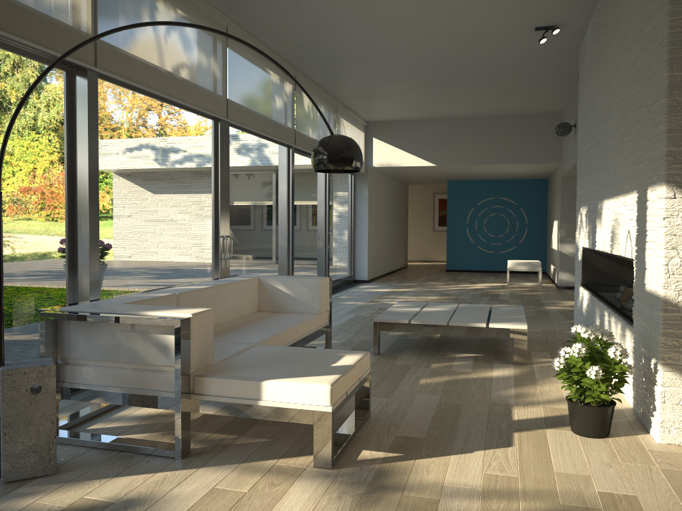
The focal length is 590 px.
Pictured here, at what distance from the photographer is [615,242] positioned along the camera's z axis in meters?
4.14

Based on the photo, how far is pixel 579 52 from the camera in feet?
21.0

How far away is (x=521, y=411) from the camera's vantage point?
3.43 m

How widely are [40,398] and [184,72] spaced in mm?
3187

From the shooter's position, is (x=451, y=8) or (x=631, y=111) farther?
(x=451, y=8)

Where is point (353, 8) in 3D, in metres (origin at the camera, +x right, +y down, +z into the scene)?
(0.11, -2.17, 5.36)

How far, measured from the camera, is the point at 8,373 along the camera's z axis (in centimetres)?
242

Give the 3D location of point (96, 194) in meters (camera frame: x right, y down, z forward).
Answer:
(-1.62, -0.35, 3.91)

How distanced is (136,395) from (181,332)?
450 mm

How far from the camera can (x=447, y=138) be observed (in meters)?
10.7

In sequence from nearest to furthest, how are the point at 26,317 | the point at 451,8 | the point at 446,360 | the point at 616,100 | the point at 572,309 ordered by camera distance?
the point at 26,317
the point at 616,100
the point at 446,360
the point at 451,8
the point at 572,309

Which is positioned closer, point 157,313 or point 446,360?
point 157,313

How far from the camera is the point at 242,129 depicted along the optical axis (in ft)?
20.0

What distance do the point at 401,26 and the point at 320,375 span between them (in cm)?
420

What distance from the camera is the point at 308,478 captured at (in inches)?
98.3

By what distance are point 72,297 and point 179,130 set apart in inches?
68.7

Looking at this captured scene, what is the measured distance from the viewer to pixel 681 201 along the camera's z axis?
287 centimetres

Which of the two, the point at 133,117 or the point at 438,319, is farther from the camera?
the point at 438,319

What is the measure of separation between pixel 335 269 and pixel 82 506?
803 cm

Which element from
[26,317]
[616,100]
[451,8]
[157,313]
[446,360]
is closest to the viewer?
[157,313]

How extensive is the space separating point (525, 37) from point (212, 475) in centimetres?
541

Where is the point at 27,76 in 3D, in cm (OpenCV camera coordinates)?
(-186, -101, 350)

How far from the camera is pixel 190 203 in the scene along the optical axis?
16.9 feet
